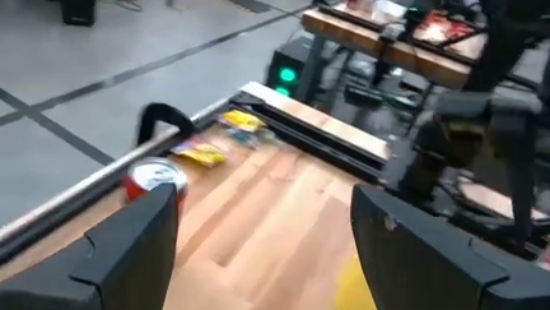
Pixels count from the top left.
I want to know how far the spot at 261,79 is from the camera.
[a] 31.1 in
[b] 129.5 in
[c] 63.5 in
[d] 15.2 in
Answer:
b
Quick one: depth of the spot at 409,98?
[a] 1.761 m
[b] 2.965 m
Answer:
b
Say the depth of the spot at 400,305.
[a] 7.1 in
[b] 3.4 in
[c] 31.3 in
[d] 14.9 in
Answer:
b
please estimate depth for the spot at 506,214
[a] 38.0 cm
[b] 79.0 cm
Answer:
b
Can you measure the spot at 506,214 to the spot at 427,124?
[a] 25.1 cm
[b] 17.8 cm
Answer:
a
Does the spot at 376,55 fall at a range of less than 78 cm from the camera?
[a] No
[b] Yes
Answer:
a
